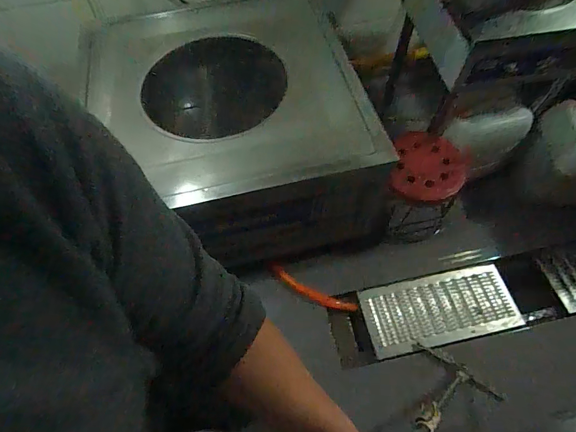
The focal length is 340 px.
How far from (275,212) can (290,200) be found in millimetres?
68

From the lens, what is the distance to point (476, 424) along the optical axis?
1051mm

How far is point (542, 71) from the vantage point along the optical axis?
43.77 inches

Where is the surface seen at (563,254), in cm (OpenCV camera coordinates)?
(112.6, 15.9, 136.7)

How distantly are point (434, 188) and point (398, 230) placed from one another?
0.251 m

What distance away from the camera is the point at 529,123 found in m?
1.265

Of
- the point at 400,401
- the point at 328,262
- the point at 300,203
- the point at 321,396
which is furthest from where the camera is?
the point at 328,262

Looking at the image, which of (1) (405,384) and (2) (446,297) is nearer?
(1) (405,384)

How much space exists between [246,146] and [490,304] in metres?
1.120

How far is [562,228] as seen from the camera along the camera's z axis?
4.459 feet

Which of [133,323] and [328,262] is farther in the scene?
[328,262]

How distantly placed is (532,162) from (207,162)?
50.07 inches

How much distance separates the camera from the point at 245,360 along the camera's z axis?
334 mm

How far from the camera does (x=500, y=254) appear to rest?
1429mm

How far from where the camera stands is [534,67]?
110.7cm

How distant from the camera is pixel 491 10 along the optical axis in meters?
1.023

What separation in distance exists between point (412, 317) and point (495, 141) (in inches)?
30.87

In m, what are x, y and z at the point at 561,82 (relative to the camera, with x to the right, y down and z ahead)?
(0.924, -0.451, 1.131)

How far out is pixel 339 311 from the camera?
4.453 feet

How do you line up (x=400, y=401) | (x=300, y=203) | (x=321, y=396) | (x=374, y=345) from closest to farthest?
1. (x=321, y=396)
2. (x=300, y=203)
3. (x=400, y=401)
4. (x=374, y=345)

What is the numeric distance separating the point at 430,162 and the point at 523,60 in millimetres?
421

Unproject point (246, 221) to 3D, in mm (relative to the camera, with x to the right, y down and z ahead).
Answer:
(-135, 19, 1085)

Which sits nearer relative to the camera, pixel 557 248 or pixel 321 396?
pixel 321 396
